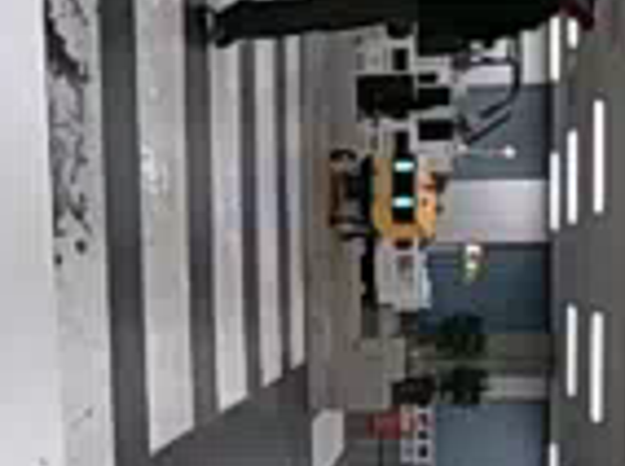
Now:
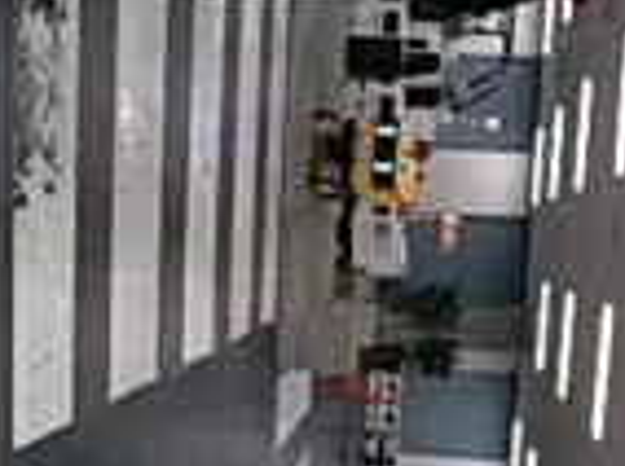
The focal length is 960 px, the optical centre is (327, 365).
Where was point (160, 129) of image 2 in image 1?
[183, 181]
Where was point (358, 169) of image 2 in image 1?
[378, 205]
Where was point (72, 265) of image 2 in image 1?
[107, 322]
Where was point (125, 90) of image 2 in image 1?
[148, 145]
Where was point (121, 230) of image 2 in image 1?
[151, 283]
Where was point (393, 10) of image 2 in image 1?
[402, 47]
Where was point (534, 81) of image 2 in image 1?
[546, 107]
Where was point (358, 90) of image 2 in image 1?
[372, 127]
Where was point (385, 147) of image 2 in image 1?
[402, 182]
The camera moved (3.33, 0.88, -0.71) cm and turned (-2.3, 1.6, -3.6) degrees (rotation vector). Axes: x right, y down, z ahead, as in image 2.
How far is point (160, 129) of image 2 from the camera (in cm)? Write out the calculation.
Match in image 1: (183, 181)
Lens distortion: small
With the camera's turn undone = (183, 181) rotated by (2.3, -1.6, 3.6) degrees = (167, 130)
Disparity in x = 167 - 160 = 7 px, too small to triangulate
Depth by eye ≈ 349.7 cm
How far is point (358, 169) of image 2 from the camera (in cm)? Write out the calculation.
Match in image 1: (378, 205)
Lens distortion: small
With the camera's turn undone = (378, 205) rotated by (2.3, -1.6, 3.6) degrees = (363, 168)
Disparity in x = 363 - 358 = 5 px, too small to triangulate
Depth by eye ≈ 688.6 cm
